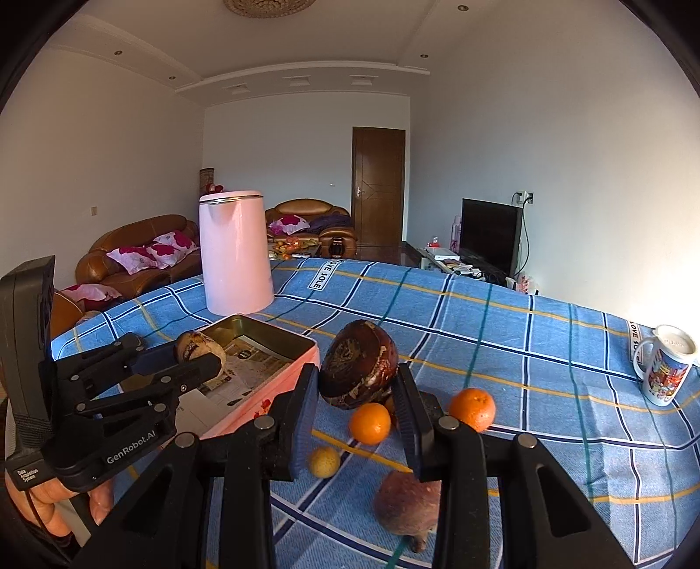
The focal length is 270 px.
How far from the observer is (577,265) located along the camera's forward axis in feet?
3.365

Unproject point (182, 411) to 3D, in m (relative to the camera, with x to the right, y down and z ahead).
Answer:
(-0.183, 0.118, 0.228)

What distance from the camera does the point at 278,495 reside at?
0.528ft

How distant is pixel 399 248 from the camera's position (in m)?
4.479

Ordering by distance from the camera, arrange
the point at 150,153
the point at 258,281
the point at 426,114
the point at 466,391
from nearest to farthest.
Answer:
the point at 466,391
the point at 258,281
the point at 150,153
the point at 426,114

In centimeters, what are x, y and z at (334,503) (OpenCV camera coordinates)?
(-1.4, 15.0, 15.9)

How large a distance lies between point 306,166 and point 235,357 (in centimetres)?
423.7

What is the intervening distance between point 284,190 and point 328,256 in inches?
66.35

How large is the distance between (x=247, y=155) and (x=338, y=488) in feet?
15.273

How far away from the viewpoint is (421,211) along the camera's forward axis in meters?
3.649

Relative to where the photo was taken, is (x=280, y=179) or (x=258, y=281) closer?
(x=258, y=281)

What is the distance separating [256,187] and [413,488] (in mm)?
4550

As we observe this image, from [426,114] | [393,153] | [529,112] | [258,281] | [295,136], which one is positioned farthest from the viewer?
[393,153]

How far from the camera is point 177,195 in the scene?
10.170 ft

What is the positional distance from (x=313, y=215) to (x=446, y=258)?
7.543 feet

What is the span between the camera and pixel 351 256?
134.63 inches

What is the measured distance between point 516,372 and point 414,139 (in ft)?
14.086

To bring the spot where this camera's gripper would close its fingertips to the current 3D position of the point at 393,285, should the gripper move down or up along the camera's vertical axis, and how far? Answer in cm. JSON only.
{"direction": "up", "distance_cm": 6.5}

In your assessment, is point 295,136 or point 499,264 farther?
point 295,136

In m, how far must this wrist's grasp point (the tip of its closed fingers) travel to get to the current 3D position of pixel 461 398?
0.152

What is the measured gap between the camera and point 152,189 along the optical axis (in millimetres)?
2532

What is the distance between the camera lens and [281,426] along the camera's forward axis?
0.240 ft

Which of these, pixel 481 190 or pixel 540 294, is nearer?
pixel 540 294

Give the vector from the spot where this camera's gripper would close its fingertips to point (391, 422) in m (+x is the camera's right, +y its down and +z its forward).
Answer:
(0.035, 0.078, 0.106)

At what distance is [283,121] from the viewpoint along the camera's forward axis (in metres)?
3.541

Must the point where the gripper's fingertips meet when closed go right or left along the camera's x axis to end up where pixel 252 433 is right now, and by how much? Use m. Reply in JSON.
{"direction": "left", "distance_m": 0.030}

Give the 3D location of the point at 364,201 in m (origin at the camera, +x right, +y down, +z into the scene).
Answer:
(0.189, -1.655, 4.250)
